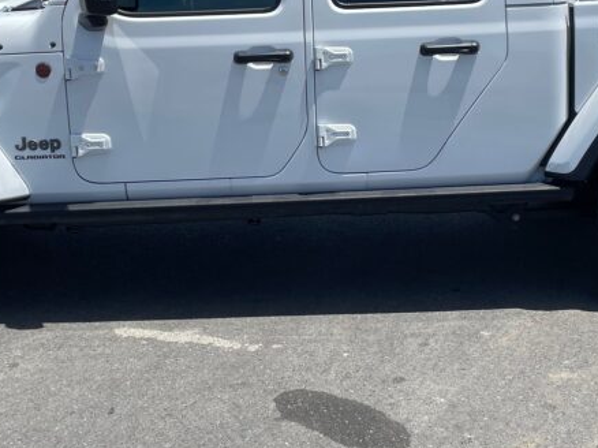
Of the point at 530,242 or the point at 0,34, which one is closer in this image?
the point at 0,34

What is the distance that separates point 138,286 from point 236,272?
0.51m

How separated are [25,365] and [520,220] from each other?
10.3 ft

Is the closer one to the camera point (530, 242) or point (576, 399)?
point (576, 399)

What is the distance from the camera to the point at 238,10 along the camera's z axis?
4700mm

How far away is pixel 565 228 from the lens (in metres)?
6.34

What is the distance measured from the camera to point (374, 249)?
6.04 meters

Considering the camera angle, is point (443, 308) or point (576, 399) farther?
point (443, 308)

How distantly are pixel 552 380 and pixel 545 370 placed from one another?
96 mm

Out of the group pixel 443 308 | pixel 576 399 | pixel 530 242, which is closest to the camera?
pixel 576 399

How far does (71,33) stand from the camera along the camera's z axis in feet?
15.3

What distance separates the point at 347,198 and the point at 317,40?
0.70 m

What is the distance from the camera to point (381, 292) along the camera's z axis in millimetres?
5368

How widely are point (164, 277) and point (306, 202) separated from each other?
119 centimetres

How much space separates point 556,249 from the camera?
5.99 meters

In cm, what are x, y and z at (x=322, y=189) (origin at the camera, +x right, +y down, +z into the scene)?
(11, -16, 485)

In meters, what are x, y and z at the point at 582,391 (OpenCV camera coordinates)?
(1.09, 0.64, 4.23)

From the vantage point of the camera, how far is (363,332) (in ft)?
16.0

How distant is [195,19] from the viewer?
4669 millimetres

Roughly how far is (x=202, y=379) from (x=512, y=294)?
1670 mm

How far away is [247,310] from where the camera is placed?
5194mm

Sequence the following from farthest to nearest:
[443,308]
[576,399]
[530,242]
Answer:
[530,242] → [443,308] → [576,399]

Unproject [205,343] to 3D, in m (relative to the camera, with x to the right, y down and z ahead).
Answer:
(-0.40, 0.52, 4.81)
